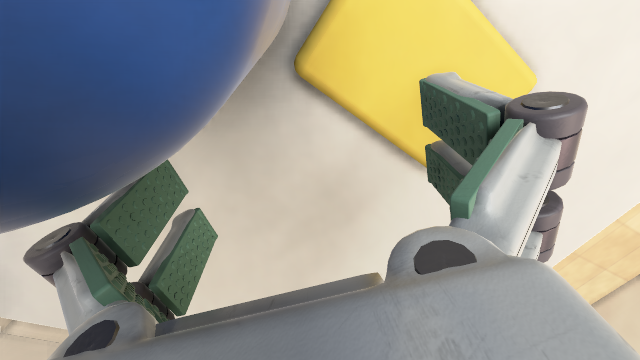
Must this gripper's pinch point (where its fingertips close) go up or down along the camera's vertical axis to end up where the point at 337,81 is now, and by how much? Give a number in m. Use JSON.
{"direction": "up", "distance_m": 0.055}

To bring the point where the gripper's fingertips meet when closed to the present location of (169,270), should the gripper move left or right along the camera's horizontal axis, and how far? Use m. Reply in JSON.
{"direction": "left", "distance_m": 0.051}

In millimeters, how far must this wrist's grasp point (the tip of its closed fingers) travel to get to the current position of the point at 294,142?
75

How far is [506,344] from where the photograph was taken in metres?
0.03

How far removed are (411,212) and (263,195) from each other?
0.13 meters

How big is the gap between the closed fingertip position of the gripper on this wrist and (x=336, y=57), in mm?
75

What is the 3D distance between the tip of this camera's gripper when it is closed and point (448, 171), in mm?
62

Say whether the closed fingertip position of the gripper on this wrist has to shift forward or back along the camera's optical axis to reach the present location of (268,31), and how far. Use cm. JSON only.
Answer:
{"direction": "back", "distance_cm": 6.1}

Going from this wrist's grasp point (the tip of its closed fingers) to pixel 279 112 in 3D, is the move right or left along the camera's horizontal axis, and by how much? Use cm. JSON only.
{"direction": "left", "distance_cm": 2.0}

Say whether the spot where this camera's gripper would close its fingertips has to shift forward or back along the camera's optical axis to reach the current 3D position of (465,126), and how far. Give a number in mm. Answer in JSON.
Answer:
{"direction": "back", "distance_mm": 44}

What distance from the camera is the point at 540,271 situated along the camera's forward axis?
32 millimetres

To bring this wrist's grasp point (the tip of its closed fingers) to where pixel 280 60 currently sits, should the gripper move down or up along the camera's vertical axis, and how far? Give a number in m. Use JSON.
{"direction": "up", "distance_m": 0.069}

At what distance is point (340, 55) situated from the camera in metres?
0.16

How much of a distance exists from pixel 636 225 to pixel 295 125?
245.7 cm

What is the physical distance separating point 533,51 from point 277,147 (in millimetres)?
182

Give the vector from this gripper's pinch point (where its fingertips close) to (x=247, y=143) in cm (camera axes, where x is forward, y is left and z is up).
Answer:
(6.8, 4.5, 2.1)

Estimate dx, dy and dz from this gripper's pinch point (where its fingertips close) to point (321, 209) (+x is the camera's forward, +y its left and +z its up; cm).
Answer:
(10.4, -0.9, -3.0)

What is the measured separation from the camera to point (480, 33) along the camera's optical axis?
0.16m

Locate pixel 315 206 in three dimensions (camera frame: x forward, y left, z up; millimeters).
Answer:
(231, 4, -22)

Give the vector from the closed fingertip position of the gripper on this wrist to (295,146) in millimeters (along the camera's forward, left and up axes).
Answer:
(72, 11, 19)
